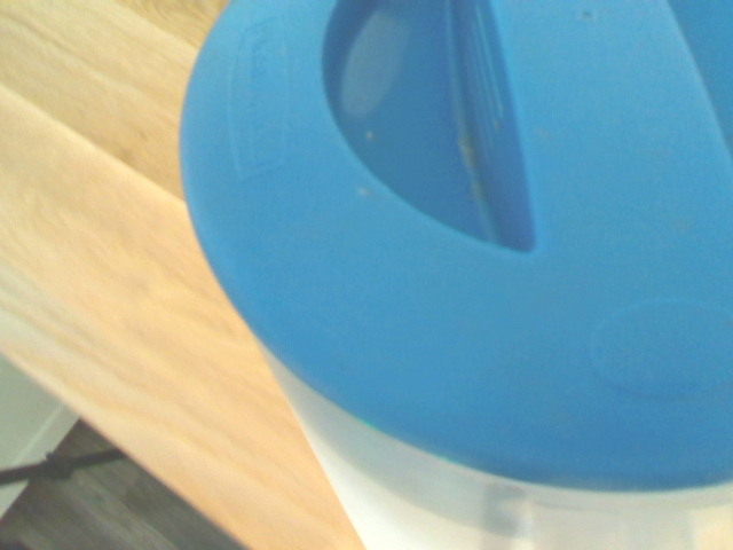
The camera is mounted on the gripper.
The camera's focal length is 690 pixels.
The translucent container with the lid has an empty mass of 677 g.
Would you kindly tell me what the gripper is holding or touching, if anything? No gripper is visible in the photo
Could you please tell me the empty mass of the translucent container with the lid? The empty mass of the translucent container with the lid is 677 g.
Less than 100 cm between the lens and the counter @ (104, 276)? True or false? True
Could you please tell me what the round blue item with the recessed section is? A plastic container lid
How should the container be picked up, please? Keep it upright and grip it firmly
